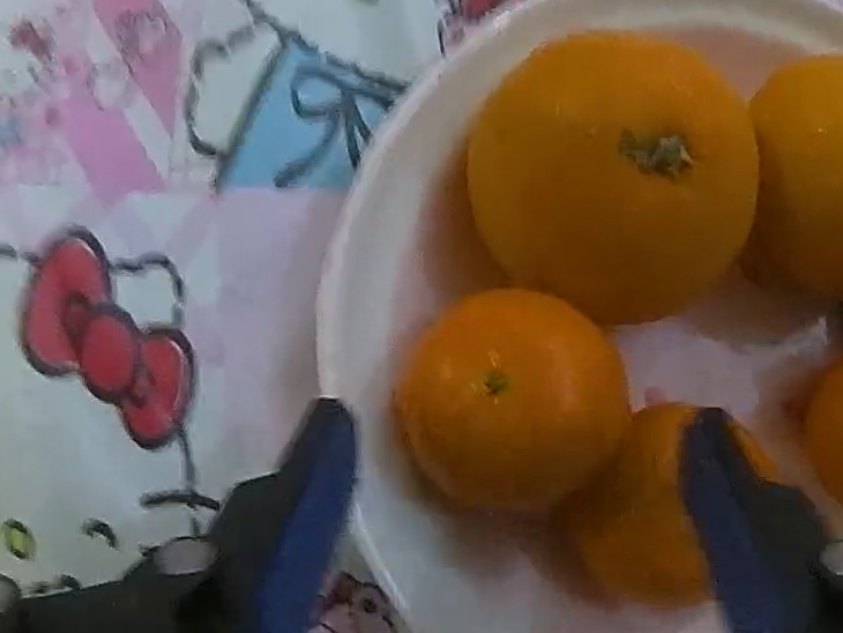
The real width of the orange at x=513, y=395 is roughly 0.043 metres.
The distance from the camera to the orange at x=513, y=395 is 0.121 metres.
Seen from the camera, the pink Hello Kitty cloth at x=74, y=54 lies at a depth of 0.143 metres.
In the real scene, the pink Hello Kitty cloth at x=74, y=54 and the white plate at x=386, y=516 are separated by 0.127 metres, point to point.
